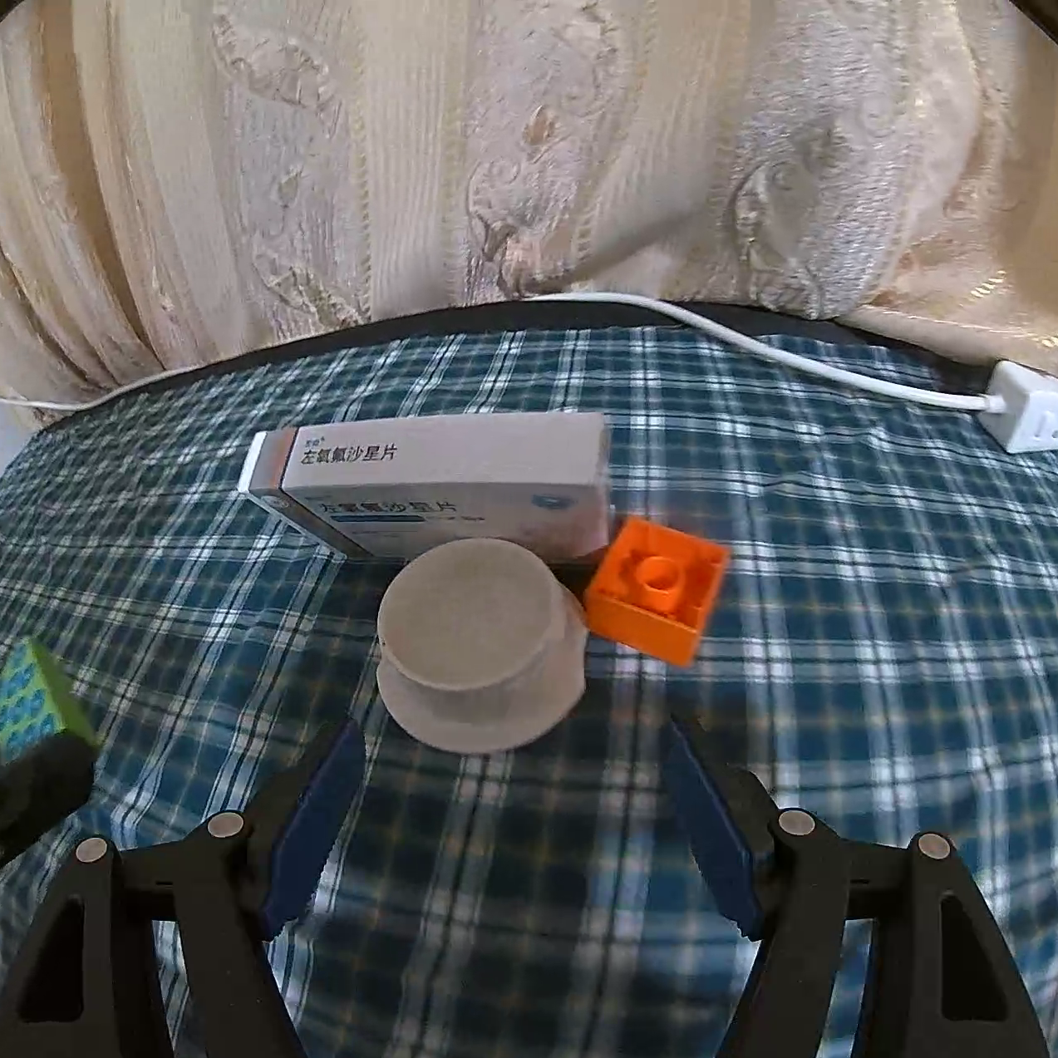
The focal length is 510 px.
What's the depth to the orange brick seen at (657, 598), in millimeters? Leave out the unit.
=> 131
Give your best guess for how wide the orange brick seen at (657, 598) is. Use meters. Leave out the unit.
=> 0.033
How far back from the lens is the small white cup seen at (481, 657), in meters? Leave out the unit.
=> 0.127
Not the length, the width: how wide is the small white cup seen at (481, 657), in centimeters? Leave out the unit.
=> 5.6
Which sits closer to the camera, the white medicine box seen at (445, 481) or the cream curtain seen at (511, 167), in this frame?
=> white medicine box
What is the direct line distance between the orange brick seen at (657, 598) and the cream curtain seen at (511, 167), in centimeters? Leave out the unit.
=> 26.3
